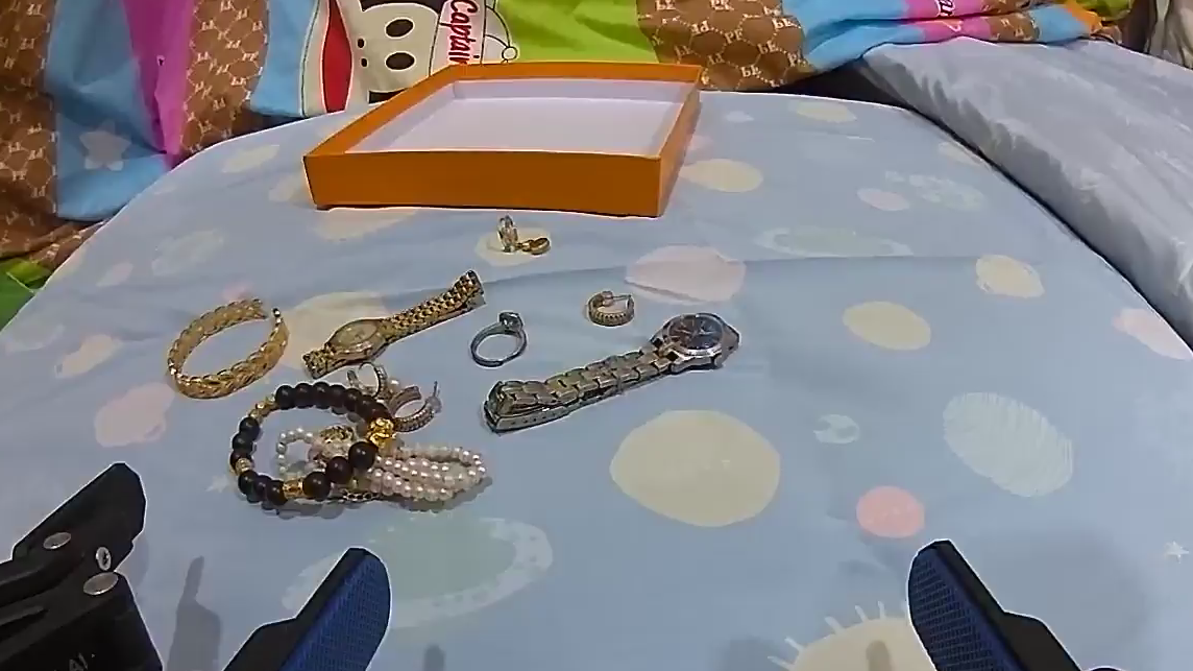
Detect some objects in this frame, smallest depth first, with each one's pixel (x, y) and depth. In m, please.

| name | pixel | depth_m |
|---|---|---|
| black bead bracelet | [378, 431] | 0.177 |
| gold bangle bracelet | [242, 374] | 0.217 |
| silver wristwatch | [699, 340] | 0.224 |
| gold wristwatch | [359, 341] | 0.228 |
| gold ring | [605, 308] | 0.249 |
| orange box | [600, 138] | 0.395 |

